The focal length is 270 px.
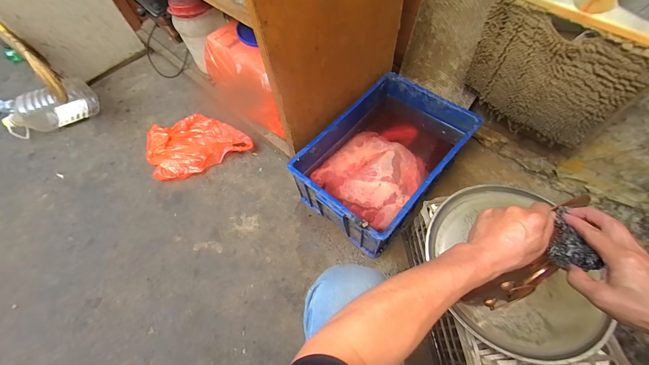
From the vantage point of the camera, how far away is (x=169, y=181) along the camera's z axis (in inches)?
41.68

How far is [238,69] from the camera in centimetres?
74.6

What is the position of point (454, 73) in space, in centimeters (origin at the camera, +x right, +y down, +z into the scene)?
(43.1, -36.2, 91.0)

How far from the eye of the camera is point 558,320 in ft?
1.87

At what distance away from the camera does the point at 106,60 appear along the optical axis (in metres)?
1.35

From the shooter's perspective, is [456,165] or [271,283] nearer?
[271,283]

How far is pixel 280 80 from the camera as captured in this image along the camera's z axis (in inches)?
24.55

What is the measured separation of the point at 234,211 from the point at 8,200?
923 millimetres

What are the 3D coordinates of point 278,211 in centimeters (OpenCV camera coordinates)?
(-16.3, 10.5, 98.5)

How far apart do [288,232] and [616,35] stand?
3.001ft

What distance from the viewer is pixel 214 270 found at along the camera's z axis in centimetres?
89.3

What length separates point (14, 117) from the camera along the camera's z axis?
1.15m

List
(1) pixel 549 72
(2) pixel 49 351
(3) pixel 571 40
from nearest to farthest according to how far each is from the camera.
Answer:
(3) pixel 571 40
(1) pixel 549 72
(2) pixel 49 351

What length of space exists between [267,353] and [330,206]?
45.5 centimetres

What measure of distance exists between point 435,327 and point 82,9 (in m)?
1.82

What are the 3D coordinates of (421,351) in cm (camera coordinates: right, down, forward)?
(26.5, 46.1, 74.9)

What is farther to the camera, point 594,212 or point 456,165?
point 456,165

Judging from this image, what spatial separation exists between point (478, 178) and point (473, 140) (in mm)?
144

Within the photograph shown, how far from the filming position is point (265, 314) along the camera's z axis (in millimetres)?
823

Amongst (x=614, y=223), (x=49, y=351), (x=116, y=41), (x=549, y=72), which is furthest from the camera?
(x=116, y=41)

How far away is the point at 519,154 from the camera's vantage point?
975 mm

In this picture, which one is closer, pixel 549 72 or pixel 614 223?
pixel 614 223

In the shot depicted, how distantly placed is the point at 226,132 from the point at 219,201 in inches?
11.54
